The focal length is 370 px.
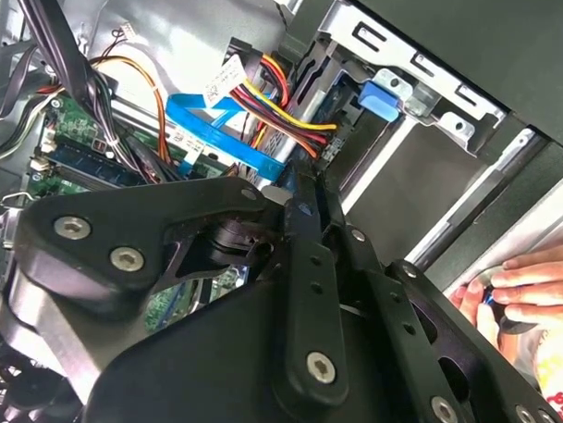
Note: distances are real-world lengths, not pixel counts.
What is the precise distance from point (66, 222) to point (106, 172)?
0.805 ft

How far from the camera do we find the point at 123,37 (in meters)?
0.270

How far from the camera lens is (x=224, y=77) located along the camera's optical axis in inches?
6.32

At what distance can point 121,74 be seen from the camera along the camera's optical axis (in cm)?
28.1

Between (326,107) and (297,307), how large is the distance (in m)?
0.111

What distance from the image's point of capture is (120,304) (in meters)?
0.067

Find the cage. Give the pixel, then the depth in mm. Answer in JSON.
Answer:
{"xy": [434, 81], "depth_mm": 135}

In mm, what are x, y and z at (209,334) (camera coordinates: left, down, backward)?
(13, 23, -68)

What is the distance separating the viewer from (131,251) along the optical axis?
72mm

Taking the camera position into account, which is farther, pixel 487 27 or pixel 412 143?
pixel 412 143

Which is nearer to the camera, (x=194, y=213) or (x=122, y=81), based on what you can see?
(x=194, y=213)

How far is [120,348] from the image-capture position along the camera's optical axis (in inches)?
2.59

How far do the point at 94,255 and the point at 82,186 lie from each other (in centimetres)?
28.1

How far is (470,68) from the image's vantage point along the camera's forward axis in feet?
0.424

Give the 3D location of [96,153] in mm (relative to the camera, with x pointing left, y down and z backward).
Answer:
(152, -48, -301)

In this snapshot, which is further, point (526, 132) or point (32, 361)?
point (32, 361)

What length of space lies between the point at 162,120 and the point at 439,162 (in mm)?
195

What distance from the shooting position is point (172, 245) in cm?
9.5
